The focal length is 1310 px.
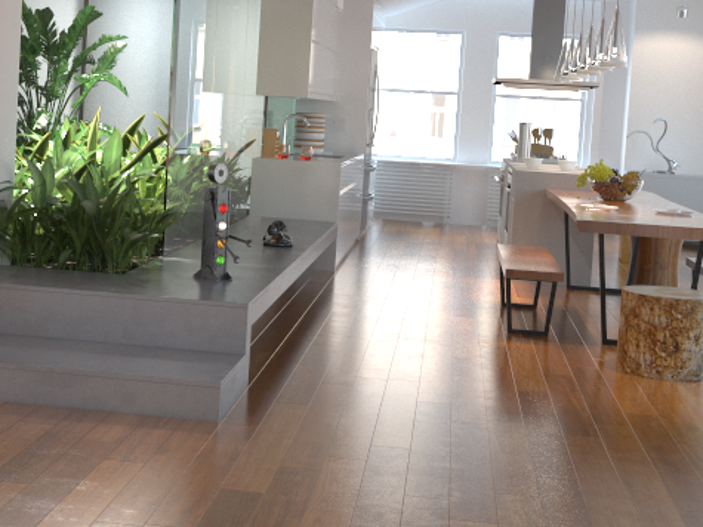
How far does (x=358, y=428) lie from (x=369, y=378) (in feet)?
3.18

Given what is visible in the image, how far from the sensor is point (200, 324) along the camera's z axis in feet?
18.4

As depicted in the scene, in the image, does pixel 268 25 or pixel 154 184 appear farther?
pixel 268 25

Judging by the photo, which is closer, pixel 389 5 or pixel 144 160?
pixel 144 160

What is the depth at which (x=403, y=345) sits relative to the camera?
6.96 metres

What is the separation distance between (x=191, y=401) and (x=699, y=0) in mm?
10339

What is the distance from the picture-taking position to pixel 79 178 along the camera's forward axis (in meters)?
6.87

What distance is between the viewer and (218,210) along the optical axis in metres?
6.19

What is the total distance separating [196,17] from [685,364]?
324 cm

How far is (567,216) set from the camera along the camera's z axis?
969cm

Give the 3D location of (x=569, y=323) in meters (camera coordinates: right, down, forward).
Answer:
(1.30, 0.36, 8.13)

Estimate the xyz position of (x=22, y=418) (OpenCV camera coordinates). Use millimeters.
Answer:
(-1229, 581, 4856)

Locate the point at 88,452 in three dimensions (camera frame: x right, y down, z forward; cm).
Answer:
(-90, 65, 447)

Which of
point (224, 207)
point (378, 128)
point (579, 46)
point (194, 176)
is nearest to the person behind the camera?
point (224, 207)

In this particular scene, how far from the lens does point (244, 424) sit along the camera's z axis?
503 centimetres

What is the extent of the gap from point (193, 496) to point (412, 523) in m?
0.67

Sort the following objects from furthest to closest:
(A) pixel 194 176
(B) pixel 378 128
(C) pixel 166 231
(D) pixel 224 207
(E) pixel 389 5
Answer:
(B) pixel 378 128
(E) pixel 389 5
(A) pixel 194 176
(C) pixel 166 231
(D) pixel 224 207

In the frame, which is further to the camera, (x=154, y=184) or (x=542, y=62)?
(x=542, y=62)

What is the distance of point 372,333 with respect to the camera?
23.8ft

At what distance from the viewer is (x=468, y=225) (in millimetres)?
14758

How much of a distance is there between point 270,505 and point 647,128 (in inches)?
425

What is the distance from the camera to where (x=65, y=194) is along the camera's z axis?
6.54 meters

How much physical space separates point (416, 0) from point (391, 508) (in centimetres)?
1013
